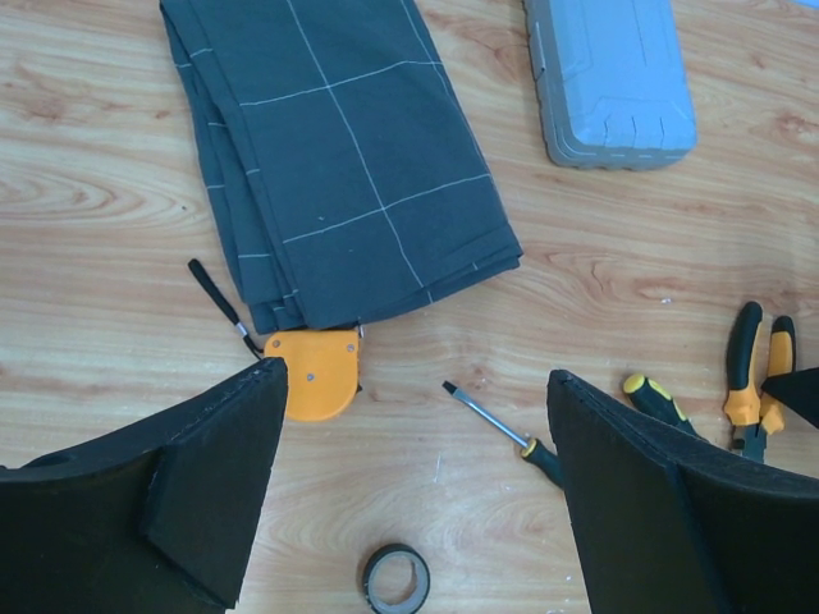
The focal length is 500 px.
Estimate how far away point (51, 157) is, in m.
0.317
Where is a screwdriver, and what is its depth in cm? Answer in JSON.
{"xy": [535, 454], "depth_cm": 34.7}
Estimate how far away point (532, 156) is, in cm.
40.9
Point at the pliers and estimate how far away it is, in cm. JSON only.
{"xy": [755, 415], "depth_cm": 39.1}
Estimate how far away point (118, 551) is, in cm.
6.7
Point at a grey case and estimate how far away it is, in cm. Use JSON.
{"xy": [607, 56], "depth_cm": 38.7}
